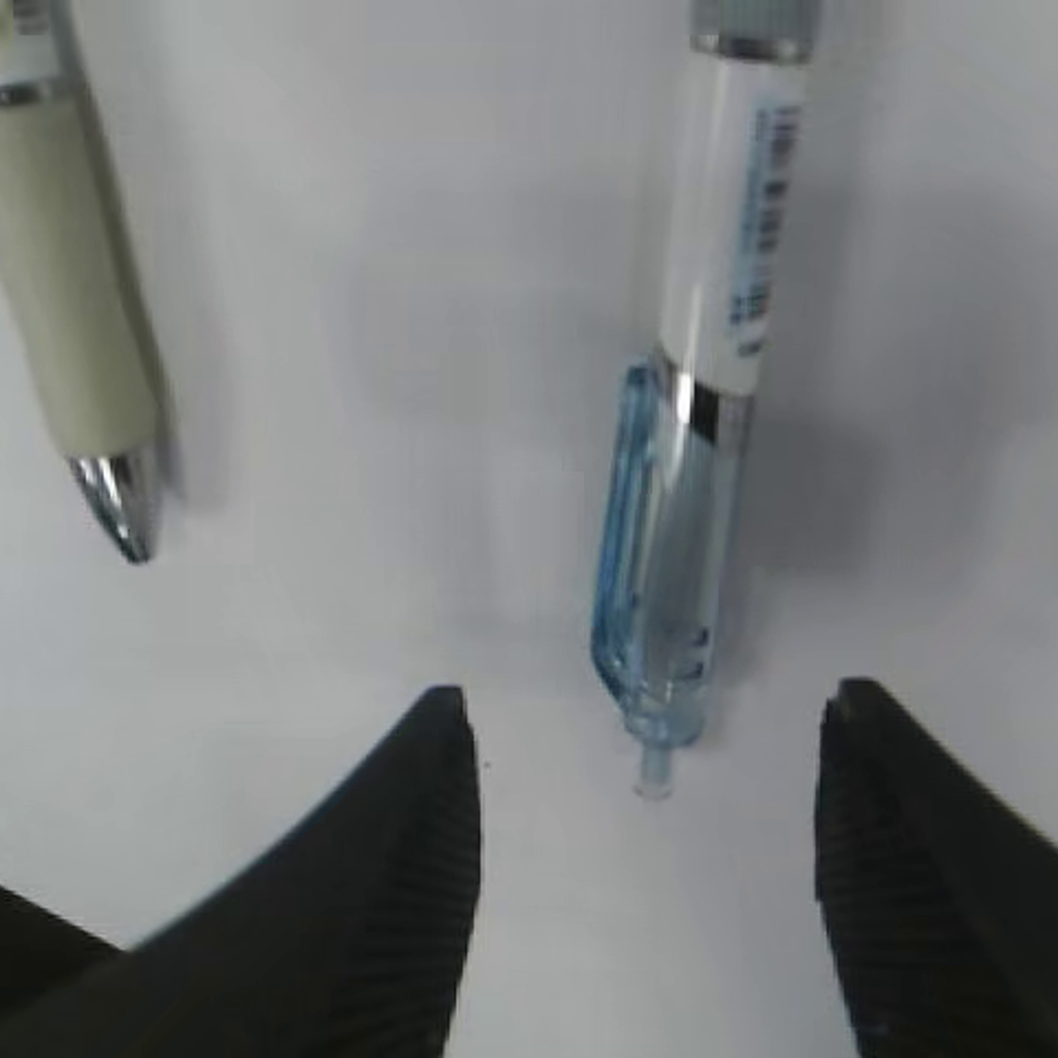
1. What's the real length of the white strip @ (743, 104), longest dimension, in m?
0.032
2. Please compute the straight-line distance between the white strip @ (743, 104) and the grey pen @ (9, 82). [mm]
72
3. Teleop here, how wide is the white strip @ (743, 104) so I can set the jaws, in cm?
1.1
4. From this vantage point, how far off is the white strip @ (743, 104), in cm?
10.4
